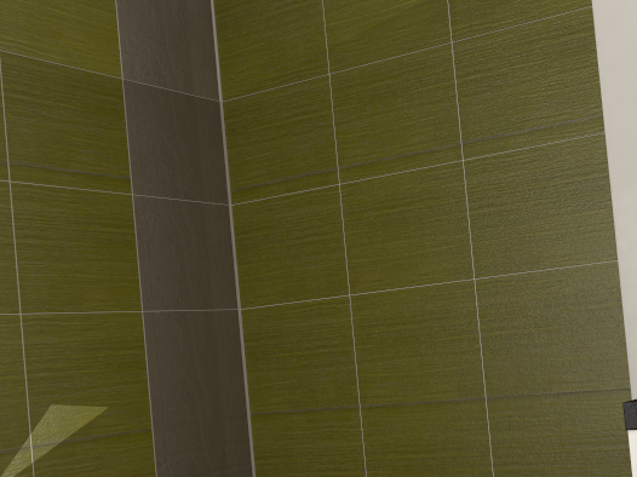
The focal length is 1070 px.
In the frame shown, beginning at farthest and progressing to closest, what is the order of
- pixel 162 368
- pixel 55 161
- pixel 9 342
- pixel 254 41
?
pixel 254 41, pixel 162 368, pixel 55 161, pixel 9 342

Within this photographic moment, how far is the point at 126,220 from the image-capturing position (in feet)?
12.6

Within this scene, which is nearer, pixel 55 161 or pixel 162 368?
pixel 55 161

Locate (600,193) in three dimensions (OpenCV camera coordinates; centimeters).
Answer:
(91, -15, 343)

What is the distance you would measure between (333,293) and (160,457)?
861 mm

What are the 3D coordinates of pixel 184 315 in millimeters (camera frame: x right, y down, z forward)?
(-491, 286, 4011)

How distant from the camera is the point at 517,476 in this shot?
3.55 metres

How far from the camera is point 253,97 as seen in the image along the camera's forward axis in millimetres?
4274

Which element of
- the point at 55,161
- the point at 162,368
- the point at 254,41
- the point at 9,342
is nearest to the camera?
the point at 9,342

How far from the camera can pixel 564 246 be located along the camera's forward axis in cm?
349

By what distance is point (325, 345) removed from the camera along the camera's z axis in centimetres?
403

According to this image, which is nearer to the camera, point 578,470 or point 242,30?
point 578,470

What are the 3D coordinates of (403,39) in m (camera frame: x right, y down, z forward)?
(0.31, -0.71, 3.88)

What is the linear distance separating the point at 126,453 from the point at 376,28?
1745mm

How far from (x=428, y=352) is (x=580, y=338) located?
578 mm

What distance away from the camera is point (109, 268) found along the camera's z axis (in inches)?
147

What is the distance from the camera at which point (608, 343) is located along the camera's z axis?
3.38 m

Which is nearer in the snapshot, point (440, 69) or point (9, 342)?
point (9, 342)

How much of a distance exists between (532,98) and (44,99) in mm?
1601

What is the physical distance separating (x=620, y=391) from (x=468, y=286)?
0.65 meters

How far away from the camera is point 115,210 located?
12.5ft

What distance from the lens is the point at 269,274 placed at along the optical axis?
4.20 m

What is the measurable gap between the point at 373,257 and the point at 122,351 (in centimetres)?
95
